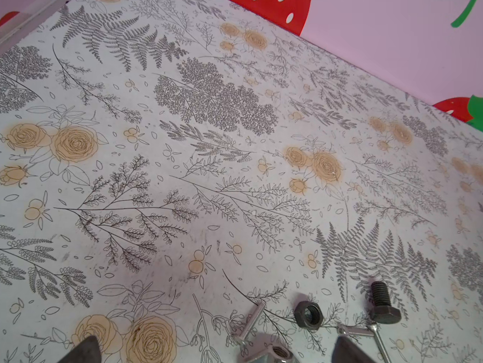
Image up/down needed from the gripper axis for the silver wing nut near column 270, row 361: down
the silver wing nut near column 270, row 361 lateral displacement from the gripper axis: right: 1.5 in
the silver wing nut near column 270, row 361 depth along approach from the fingertips: 1.9 in
